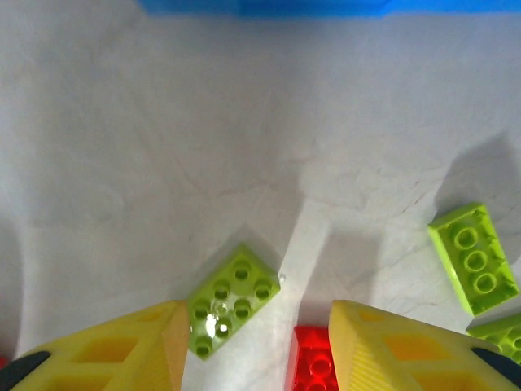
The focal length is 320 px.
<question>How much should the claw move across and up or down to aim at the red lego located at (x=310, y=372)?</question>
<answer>3.1 centimetres right, 10.2 centimetres down</answer>
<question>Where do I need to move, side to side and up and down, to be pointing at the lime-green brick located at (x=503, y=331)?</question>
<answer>15.7 centimetres right, 9.3 centimetres down</answer>
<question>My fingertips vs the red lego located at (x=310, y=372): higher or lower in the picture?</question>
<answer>higher</answer>
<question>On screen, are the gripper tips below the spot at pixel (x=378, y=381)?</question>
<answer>no</answer>
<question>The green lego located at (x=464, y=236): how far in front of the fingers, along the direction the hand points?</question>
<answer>~9.0 centimetres</answer>
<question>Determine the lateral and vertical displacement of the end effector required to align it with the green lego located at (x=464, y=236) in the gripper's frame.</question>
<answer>12.3 centimetres right, 3.1 centimetres down</answer>
